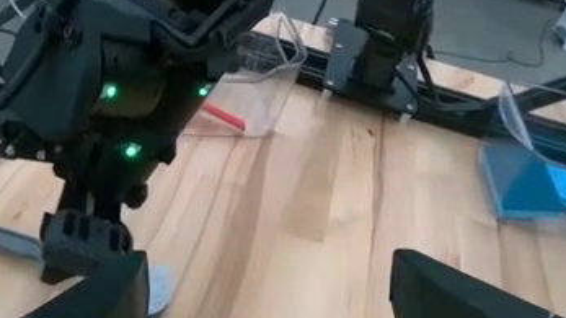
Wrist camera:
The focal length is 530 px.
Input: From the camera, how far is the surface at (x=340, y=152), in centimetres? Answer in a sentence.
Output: Looking through the camera, the surface at (x=340, y=152) is about 63.7 centimetres away.
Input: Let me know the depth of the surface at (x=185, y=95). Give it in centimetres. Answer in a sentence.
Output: The depth of the surface at (x=185, y=95) is 32.5 centimetres.
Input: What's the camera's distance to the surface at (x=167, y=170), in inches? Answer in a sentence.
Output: Seen from the camera, the surface at (x=167, y=170) lies at a depth of 21.4 inches.
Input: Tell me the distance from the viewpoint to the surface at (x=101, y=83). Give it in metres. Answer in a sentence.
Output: The surface at (x=101, y=83) appears at a camera distance of 0.260 metres.
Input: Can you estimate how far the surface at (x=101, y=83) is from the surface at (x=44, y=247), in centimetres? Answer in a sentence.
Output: The 3D distance between the surface at (x=44, y=247) and the surface at (x=101, y=83) comes to 10.9 centimetres.
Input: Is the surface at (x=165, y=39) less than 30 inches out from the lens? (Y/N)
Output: Y
